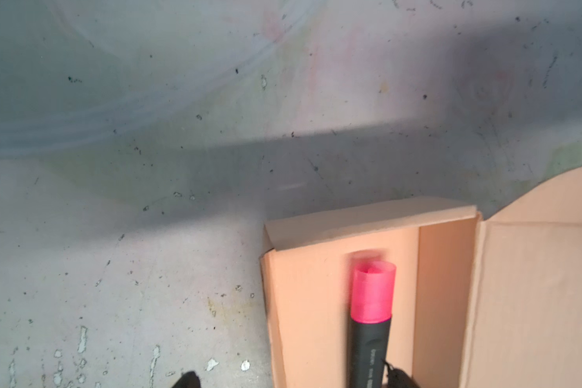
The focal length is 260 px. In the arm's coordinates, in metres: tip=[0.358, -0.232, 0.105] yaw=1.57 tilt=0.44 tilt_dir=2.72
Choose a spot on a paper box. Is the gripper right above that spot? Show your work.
Paper box: pixel (535, 323)
Going straight down, the gripper lands at: (269, 297)
Error right in the image ~ 0.130 m
Error up in the image ~ 0.000 m
Image right, in the arm's axes = (cos(yaw), sin(yaw)) = (cos(1.57), sin(1.57)) = (0.001, 1.000)
Image up, in the arm's axes = (-sin(yaw), cos(yaw)) = (-1.000, 0.001)
Move = error right * image right + error up * image up = 0.130 * (0.001, 1.000) + 0.000 * (-1.000, 0.001) = (0.000, 0.130) m
Goal = tip + move = (0.358, -0.232) + (0.000, 0.130) = (0.358, -0.102) m
Distance to move = sqrt(0.000**2 + 0.130**2) = 0.130 m
Lined up (within 0.02 m)? 0.130 >= 0.02, so no
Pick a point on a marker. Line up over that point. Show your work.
Marker: pixel (373, 279)
Going straight down, the gripper lands at: (269, 297)
Error right in the image ~ 0.069 m
Error up in the image ~ 0.010 m
Image right, in the arm's axes = (cos(yaw), sin(yaw)) = (cos(1.57), sin(1.57)) = (0.001, 1.000)
Image up, in the arm's axes = (-sin(yaw), cos(yaw)) = (-1.000, 0.001)
Move = error right * image right + error up * image up = 0.069 * (0.001, 1.000) + 0.010 * (-1.000, 0.001) = (-0.010, 0.069) m
Goal = tip + move = (0.358, -0.232) + (-0.010, 0.069) = (0.348, -0.163) m
Distance to move = sqrt((-0.010)**2 + 0.069**2) = 0.070 m
Lined up to begin with (within 0.02 m)? 0.070 >= 0.02, so no
